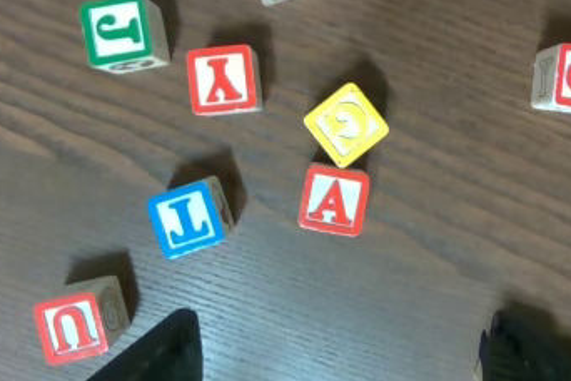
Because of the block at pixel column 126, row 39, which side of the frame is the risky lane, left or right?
left
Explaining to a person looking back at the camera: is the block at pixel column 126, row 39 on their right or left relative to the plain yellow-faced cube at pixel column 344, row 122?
right
